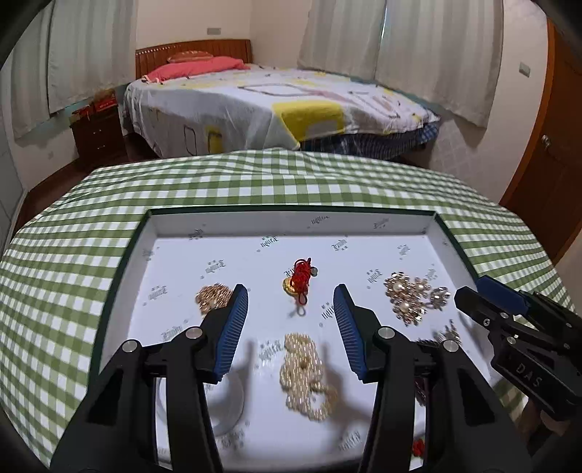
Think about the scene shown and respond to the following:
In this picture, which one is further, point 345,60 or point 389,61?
point 345,60

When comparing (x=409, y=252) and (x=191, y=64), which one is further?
(x=191, y=64)

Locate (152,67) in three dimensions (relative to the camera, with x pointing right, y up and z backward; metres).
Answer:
(-1.300, 1.568, -1.353)

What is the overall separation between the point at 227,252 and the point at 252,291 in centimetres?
4.9

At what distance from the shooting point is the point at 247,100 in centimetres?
42.4

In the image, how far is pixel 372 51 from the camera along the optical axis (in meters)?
1.175

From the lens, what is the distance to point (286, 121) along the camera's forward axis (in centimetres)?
40.6

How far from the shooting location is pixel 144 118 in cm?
102.8

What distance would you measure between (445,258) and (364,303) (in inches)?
4.92

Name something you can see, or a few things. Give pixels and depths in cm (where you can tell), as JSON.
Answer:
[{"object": "pearl strand", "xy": [305, 374]}, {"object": "bed", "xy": [276, 105], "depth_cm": 40.4}, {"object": "checked counter", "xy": [254, 174], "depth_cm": 30.0}, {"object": "shallow white tray", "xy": [429, 222], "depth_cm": 24.3}, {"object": "red knotted charm", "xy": [299, 278], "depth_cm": 17.9}]

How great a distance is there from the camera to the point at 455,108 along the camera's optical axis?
1.023 metres

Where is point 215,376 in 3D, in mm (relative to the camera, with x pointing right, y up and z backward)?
(-26, -48, -62)

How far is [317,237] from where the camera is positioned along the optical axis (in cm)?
23.3

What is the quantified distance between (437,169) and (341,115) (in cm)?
133.3

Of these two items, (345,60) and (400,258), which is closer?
(400,258)

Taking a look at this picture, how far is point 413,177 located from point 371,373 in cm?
46.8

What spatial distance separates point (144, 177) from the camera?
0.286m

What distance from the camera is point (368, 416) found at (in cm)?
11.2
